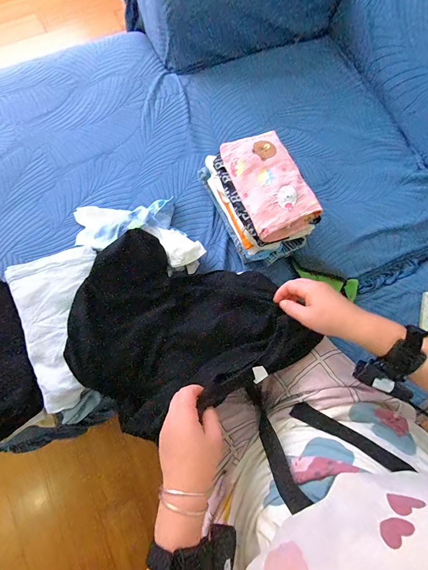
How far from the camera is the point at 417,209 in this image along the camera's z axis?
0.81 meters

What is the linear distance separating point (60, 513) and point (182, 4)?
1670 millimetres

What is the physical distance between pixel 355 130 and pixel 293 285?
661 mm

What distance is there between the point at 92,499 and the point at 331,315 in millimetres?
1155

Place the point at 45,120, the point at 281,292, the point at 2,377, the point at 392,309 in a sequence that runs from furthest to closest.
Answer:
the point at 45,120, the point at 392,309, the point at 2,377, the point at 281,292

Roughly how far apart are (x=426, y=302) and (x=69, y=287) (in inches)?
31.64

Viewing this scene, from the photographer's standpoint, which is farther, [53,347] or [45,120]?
[45,120]

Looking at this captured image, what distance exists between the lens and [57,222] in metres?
0.75

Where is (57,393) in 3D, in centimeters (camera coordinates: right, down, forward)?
(-26.3, 18.3, 49.3)

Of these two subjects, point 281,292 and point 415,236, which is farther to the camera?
point 415,236

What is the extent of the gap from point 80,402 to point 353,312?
471 millimetres

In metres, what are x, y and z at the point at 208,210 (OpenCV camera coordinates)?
(-0.014, -0.194, 0.761)

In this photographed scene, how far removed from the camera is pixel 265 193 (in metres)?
0.58

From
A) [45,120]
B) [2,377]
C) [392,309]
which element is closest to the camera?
[2,377]

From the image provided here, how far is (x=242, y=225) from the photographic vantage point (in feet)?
2.05

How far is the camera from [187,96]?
2.785 feet

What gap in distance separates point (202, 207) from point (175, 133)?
9.80 inches

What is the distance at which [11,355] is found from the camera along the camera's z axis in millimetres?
613

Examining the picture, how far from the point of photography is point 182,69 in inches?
34.56

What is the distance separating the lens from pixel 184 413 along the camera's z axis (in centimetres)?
37.8

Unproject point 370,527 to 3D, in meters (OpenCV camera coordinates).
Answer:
(0.127, 0.198, 0.239)

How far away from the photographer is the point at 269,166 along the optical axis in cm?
60.3
